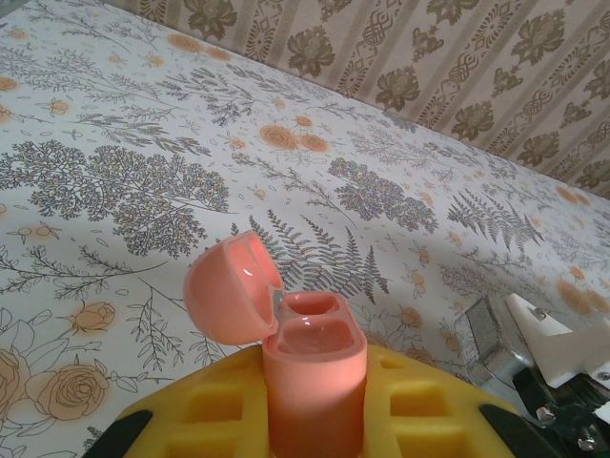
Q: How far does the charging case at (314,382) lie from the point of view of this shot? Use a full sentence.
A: The range from the camera to the charging case at (314,382) is 2.6 inches.
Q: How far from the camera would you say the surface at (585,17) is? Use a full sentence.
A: The z-distance from the camera to the surface at (585,17) is 19.2 inches.
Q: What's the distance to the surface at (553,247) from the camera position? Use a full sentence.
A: Looking through the camera, the surface at (553,247) is about 18.4 inches away.
